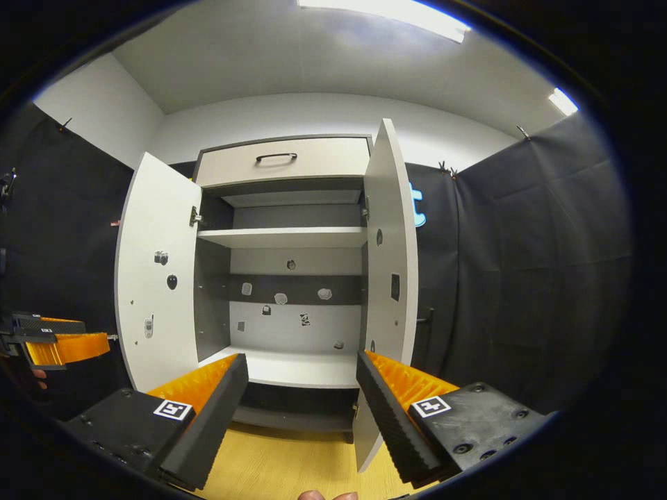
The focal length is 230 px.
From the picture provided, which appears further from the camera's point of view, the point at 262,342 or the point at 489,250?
the point at 489,250

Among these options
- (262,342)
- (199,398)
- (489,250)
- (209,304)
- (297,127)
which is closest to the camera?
(199,398)

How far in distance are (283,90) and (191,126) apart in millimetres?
684

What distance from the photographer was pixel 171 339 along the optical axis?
1.037 ft

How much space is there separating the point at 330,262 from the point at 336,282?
0.07m

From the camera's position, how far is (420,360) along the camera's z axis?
0.88 metres

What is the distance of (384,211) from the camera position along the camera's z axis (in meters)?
0.31

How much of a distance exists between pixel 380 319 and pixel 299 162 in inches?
16.01

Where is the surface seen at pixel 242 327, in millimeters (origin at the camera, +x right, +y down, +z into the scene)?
(-289, 289, 640)

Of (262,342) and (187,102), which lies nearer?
(262,342)

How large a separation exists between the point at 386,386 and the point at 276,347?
25.41 inches

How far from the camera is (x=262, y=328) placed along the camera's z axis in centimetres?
64.4

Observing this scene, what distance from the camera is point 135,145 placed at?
774 mm

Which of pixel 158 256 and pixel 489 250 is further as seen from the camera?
pixel 489 250

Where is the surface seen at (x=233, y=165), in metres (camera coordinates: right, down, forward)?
(-0.231, -0.234, 0.459)

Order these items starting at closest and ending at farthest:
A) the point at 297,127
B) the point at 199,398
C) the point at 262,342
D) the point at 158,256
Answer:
the point at 199,398, the point at 158,256, the point at 262,342, the point at 297,127

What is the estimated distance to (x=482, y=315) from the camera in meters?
0.78

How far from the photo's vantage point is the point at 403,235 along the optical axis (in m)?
0.23

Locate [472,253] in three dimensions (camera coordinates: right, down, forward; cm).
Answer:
(65.6, 1.2, 89.9)

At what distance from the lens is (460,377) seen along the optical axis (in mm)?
752

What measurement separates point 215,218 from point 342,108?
46.72 inches

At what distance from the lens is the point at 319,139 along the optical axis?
19.22 inches

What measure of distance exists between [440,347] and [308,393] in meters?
0.70
